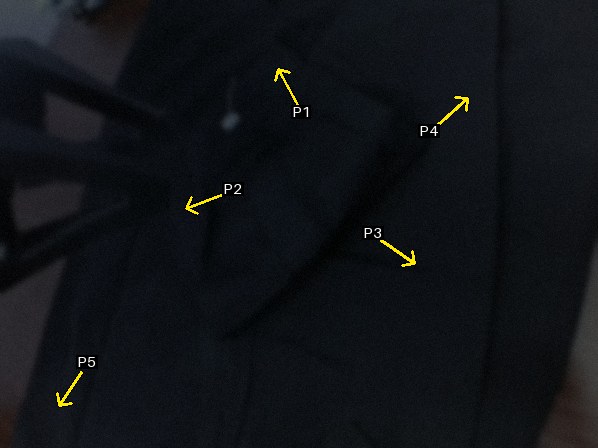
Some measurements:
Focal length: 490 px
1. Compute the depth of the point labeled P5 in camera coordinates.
330 millimeters
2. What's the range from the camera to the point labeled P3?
210 millimeters
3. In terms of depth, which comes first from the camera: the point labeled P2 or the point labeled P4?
the point labeled P4
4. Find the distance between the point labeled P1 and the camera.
284 millimeters
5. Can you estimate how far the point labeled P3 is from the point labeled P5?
293 millimeters
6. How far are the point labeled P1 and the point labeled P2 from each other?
103 millimeters
